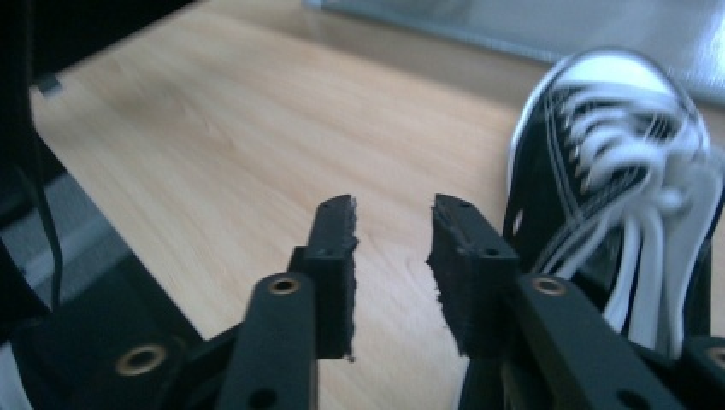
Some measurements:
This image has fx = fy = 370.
How far does the camera sit from the laced shoe located at column 616, row 197?
=> 11.0 cm
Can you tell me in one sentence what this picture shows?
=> A dark two-fingered gripper is held open over a light wood-look surface, next to a black shoe with white laces and a white toe.
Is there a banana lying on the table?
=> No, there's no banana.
Looking at this photo, what's the depth of point column 693, row 359?
=> 5.5 cm
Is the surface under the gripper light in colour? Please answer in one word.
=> Yes
